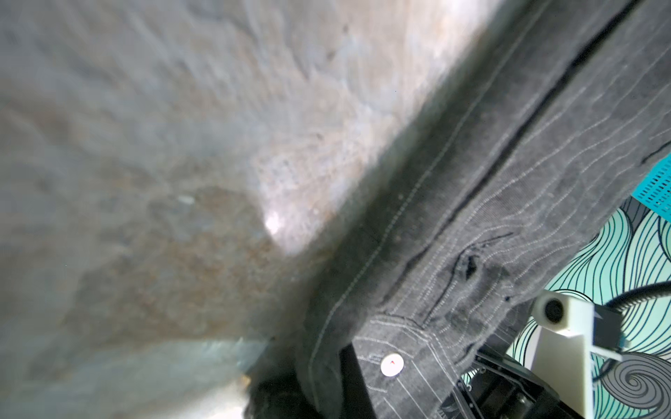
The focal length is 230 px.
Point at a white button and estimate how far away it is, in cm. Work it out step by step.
Position in the image: (392, 361)
Endpoints: (383, 373), (400, 356)
Apparent size = sqrt((400 - 383)**2 + (373 - 356)**2) = 24 px
Actual size ~ 1.1 cm
Depth = focal length * actual size / apparent size = 230 * 1.1 / 24 = 10.5 cm
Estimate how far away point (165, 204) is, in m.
0.038
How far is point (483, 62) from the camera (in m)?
0.056
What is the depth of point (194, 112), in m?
0.034
